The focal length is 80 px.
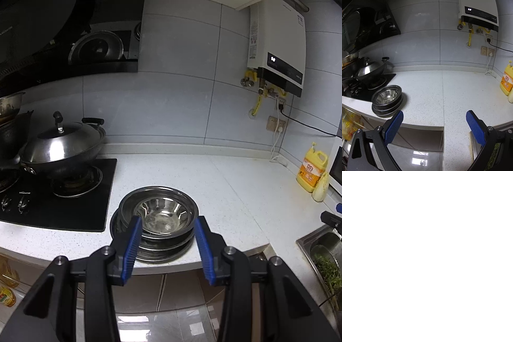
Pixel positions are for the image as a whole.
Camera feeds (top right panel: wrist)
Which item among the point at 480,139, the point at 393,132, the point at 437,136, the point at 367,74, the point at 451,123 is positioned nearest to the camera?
the point at 480,139

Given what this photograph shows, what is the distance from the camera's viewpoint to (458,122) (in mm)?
297

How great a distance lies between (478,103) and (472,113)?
0.360 metres

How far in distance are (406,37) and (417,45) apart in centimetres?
12.8

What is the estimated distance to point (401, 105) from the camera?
409mm

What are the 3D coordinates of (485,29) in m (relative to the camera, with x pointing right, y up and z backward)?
(0.484, 0.496, -0.429)

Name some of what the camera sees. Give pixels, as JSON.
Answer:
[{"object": "yellow detergent jug", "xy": [510, 80]}]

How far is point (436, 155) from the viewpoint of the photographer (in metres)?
0.694

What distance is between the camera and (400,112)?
10.4cm

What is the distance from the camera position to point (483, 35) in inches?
19.68

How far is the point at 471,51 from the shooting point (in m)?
0.618

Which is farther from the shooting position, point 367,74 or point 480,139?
point 367,74

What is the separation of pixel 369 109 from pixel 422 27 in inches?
28.59

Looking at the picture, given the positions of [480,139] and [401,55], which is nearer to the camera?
[480,139]

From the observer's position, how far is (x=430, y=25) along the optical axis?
0.545 m

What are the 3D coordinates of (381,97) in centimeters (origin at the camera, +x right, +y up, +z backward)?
(-26.4, -6.6, -40.5)

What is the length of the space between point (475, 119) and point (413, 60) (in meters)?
0.750

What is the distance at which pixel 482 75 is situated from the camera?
2.103 feet
